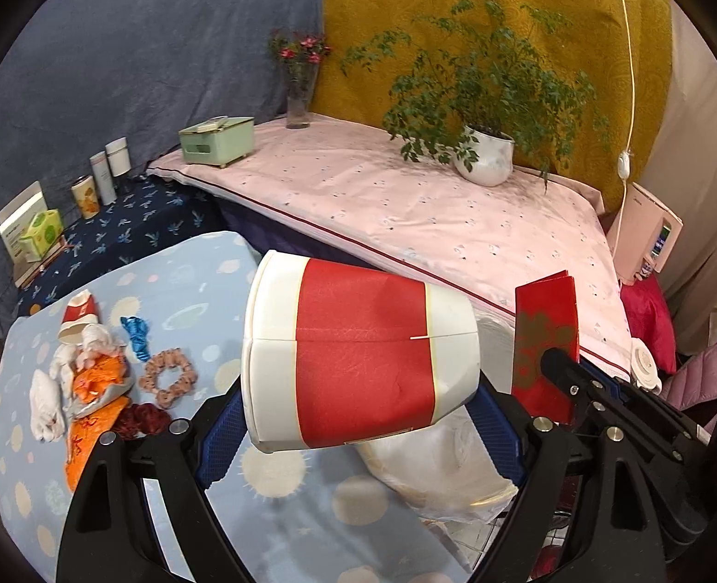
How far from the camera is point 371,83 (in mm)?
859

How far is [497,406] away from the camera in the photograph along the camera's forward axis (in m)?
0.083

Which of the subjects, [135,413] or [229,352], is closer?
[135,413]

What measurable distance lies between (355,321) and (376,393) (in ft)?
0.082

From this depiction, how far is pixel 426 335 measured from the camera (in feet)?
0.321

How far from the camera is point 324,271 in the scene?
0.104 metres

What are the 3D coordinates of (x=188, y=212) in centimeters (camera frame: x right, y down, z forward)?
(-50.0, -23.0, 70.1)

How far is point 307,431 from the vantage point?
0.084m

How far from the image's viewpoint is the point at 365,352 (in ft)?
0.300

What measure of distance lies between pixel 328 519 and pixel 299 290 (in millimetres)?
221

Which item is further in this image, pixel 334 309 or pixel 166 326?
pixel 166 326

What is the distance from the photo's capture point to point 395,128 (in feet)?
2.167

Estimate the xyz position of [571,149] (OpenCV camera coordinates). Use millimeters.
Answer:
(448, -297, 414)

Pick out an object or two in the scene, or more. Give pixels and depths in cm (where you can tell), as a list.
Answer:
- pink scrunchie [169,376]: 27.2 cm
- orange wrapper [95,390]
- red-and-white paper cup [358,353]: 9.1 cm
- blue ribbon [136,335]: 28.8 cm

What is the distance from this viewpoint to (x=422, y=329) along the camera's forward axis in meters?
0.098

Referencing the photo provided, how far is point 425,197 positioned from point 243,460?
1.798 ft

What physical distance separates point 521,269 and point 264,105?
119.0 cm

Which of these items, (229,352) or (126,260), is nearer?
(229,352)
